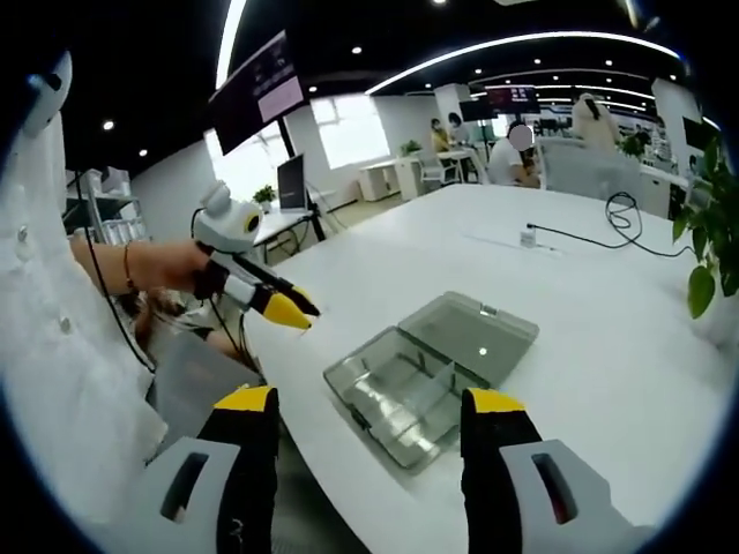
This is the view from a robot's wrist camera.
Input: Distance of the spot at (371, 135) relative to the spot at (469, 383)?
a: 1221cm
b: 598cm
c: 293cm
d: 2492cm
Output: b
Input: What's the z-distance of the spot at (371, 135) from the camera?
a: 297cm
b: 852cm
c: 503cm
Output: c
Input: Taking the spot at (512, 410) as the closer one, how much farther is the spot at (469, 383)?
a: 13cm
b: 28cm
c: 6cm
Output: a
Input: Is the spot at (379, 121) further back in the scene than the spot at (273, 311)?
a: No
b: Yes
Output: b
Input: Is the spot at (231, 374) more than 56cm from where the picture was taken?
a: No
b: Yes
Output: a
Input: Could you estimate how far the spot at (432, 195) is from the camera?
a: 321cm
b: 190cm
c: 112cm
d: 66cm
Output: c
